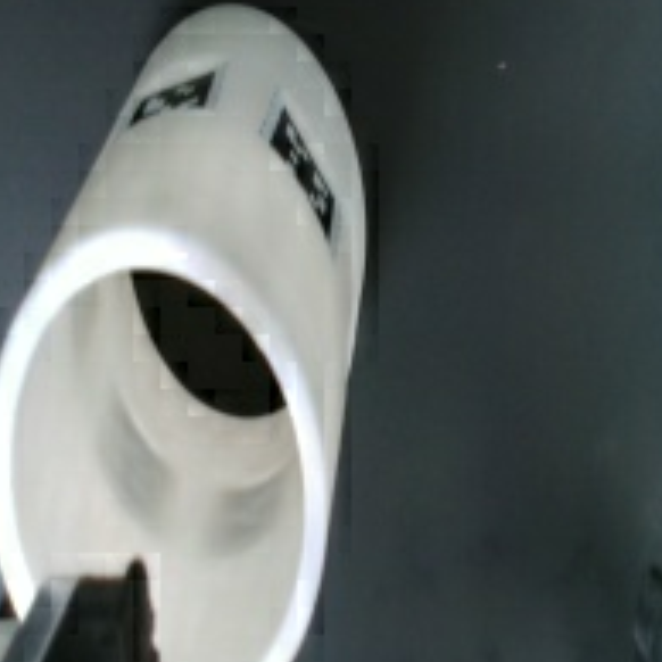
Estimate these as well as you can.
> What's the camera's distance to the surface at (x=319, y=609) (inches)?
The depth is 9.0 inches.
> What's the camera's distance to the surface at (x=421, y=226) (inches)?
The depth is 7.7 inches.
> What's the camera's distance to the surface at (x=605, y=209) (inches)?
The depth is 7.6 inches.
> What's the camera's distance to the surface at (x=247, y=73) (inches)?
The depth is 5.8 inches.
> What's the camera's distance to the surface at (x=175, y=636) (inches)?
The depth is 5.0 inches.
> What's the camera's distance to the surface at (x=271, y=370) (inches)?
The depth is 8.1 inches.
